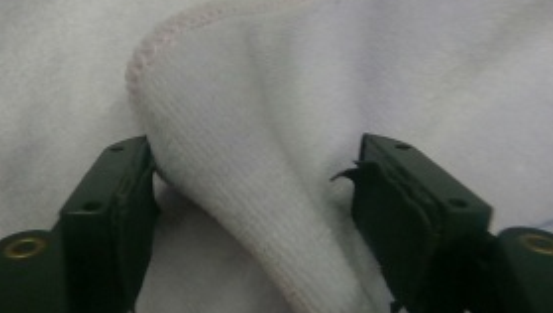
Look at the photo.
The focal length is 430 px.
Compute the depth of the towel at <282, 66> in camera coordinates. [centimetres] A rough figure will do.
Somewhere near 12 centimetres.
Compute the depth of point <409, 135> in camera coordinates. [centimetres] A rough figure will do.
Somewhere near 12 centimetres.
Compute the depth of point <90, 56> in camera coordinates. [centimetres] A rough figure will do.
Somewhere near 12 centimetres.
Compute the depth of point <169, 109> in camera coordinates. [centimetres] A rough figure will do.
Somewhere near 9 centimetres.
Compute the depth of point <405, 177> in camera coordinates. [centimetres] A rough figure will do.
Somewhere near 9 centimetres.
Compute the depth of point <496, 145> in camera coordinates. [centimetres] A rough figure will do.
Somewhere near 12 centimetres.
